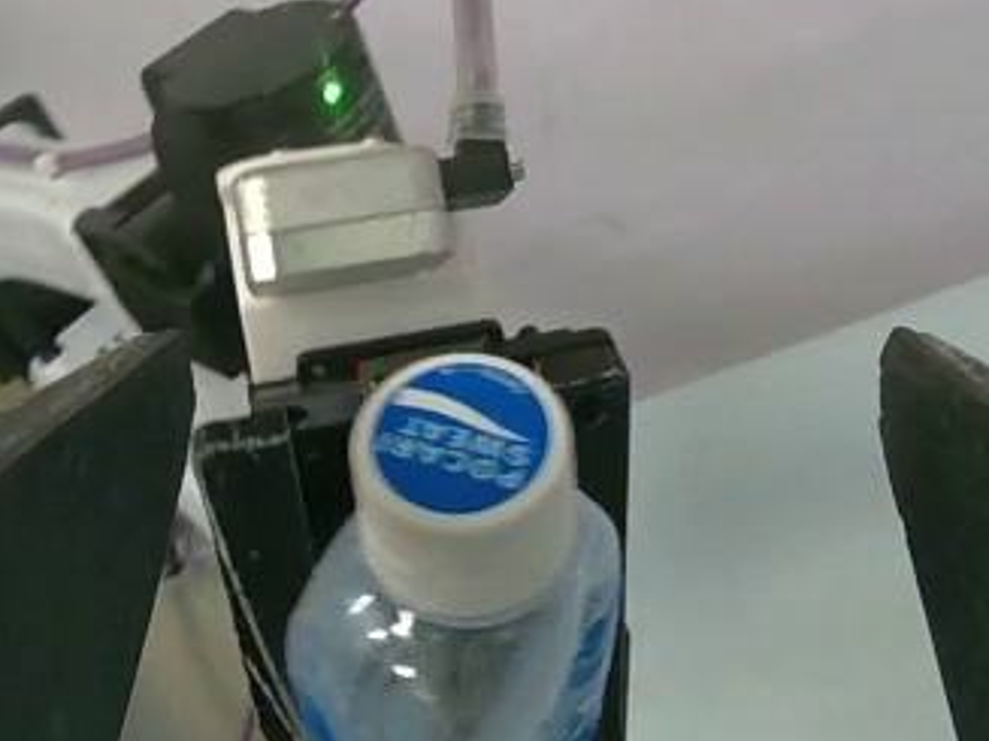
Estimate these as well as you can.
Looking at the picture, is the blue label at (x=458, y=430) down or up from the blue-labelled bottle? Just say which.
up
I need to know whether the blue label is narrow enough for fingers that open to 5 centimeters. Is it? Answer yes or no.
yes
